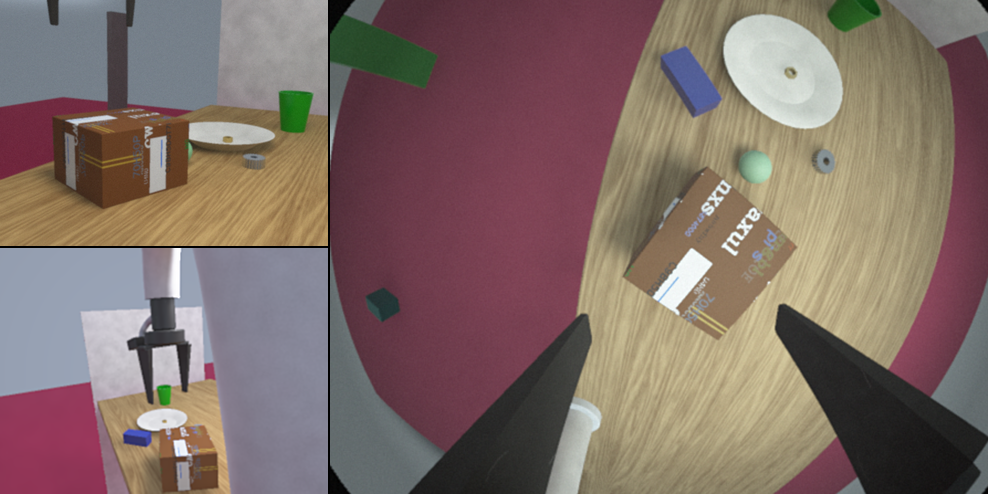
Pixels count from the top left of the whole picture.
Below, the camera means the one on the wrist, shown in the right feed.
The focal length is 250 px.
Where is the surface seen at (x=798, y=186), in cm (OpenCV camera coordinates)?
(18.4, -8.1, 28.7)

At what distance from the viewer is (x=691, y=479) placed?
1.446 ft

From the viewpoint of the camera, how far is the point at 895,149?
264mm

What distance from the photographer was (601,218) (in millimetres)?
300

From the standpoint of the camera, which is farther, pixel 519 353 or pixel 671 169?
pixel 519 353

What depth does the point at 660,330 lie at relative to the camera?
334 millimetres

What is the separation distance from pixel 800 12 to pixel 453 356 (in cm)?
242.4

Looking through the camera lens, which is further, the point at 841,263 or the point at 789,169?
the point at 841,263

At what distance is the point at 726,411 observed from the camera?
1.224 ft

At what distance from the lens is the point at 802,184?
28.6 centimetres

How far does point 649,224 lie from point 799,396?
0.43 m

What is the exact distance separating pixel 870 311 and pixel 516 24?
1908 mm

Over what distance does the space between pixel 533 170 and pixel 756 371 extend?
1162 mm

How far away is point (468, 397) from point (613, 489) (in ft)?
6.14

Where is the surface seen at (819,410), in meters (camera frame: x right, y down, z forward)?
(0.353, 0.363, 0.384)

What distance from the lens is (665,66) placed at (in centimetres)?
23.7

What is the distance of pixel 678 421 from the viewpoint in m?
0.38

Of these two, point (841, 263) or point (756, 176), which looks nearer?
point (756, 176)

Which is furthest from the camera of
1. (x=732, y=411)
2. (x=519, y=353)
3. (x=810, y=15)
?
(x=519, y=353)

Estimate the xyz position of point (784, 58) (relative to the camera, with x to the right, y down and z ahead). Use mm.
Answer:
(172, -262, 243)

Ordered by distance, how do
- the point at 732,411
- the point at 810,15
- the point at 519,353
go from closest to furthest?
the point at 810,15, the point at 732,411, the point at 519,353

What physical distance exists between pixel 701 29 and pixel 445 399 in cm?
306.1

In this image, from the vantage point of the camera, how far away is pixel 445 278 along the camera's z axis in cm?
116.6
